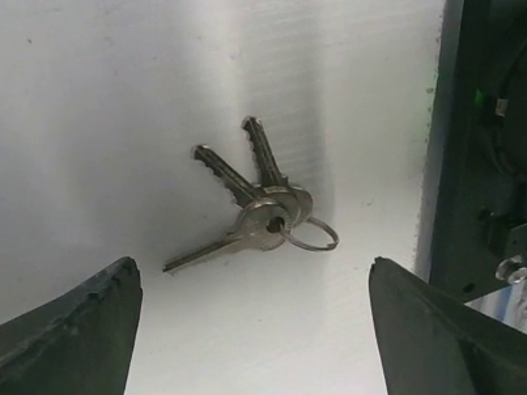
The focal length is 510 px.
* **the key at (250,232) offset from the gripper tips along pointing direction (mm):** 19
